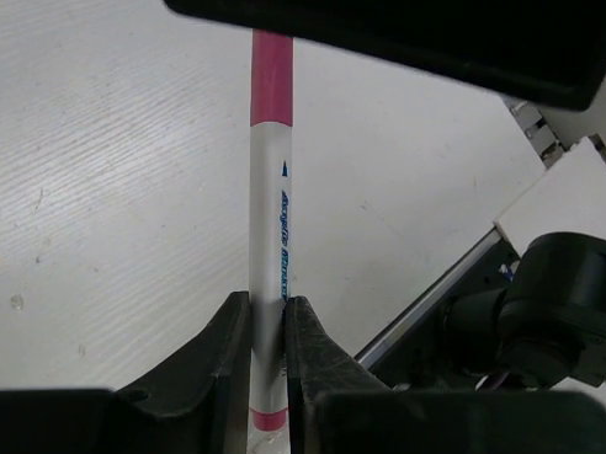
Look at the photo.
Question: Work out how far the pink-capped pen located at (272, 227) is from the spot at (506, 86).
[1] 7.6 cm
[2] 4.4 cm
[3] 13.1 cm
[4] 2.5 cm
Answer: 1

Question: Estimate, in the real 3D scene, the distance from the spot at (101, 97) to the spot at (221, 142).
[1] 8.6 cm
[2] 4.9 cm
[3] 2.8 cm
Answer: 1

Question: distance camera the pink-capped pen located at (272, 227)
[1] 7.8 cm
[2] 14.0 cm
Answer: 2

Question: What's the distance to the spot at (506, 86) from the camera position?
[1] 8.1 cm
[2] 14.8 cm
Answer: 1

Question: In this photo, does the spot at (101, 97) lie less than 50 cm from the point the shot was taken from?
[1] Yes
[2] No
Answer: 1

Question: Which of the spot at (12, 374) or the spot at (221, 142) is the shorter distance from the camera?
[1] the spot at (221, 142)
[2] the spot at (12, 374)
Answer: 2

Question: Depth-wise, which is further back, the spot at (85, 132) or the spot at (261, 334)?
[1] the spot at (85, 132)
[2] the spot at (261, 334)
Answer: 1

